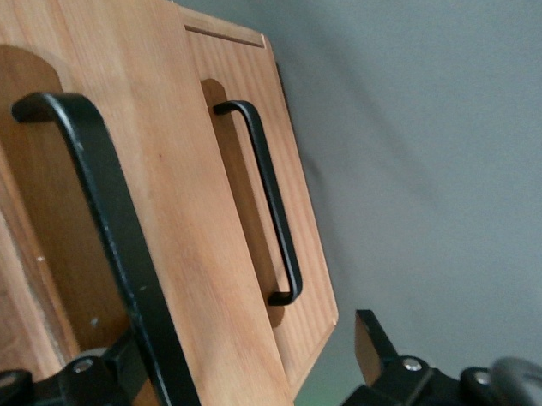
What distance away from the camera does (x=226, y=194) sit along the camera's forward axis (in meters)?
0.210

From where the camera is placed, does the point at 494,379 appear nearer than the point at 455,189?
Yes

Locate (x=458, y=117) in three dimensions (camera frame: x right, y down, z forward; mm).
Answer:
(169, -77, 294)

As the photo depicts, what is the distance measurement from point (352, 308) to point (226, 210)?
0.266 m

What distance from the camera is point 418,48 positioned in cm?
29.4

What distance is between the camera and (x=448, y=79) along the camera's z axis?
0.290 metres

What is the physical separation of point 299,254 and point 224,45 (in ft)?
0.679

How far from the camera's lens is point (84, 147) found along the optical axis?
9.8cm

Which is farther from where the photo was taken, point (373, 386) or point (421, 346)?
point (421, 346)

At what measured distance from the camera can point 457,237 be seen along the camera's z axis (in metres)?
0.323

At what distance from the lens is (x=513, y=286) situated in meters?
0.310

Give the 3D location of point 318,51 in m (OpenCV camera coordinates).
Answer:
(0.049, -0.155, 0.336)

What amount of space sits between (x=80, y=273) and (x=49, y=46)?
89mm

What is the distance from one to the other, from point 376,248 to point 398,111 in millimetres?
149

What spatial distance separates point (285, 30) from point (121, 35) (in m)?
0.231

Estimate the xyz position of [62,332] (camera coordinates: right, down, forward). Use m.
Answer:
(-0.080, 0.050, 0.127)

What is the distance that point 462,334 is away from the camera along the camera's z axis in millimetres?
347

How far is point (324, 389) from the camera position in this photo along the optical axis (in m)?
0.465

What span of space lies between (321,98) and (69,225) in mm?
283

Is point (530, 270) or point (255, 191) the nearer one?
point (255, 191)

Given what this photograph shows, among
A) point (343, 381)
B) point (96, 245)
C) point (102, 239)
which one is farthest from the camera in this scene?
point (343, 381)

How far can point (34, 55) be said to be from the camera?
0.124m

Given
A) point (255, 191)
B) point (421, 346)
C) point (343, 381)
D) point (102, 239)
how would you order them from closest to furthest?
1. point (102, 239)
2. point (255, 191)
3. point (421, 346)
4. point (343, 381)
